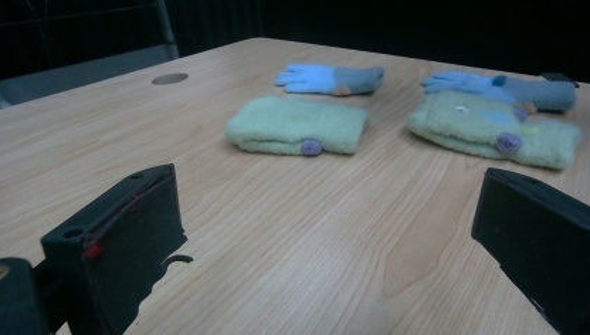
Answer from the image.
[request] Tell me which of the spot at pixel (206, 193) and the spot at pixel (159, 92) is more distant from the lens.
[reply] spot at pixel (159, 92)
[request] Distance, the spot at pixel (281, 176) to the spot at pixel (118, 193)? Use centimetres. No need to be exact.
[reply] 15
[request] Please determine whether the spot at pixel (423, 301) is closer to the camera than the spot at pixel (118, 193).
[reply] nope
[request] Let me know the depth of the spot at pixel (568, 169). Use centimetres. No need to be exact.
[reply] 21
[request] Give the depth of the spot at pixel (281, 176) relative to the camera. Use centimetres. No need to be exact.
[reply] 22
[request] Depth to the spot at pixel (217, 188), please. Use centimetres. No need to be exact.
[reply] 22
